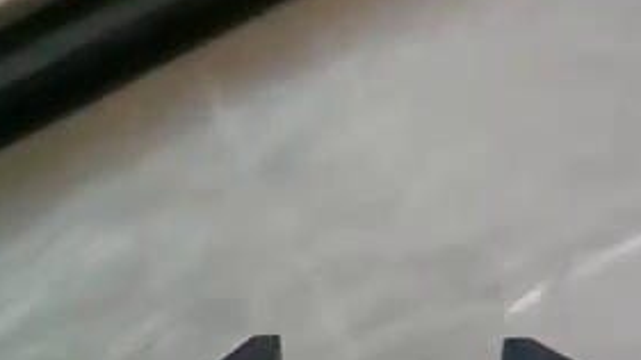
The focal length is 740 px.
Q: Need the farther of point <188, 121> and point <509, 345> from the camera.
A: point <188, 121>
Q: How far is point <566, 5> from me, looking through this camera? [cm] Digits only.
A: 17.6
Q: From this vantage point, how far off is point <90, 317>? [cm] Digits only.
A: 15.5
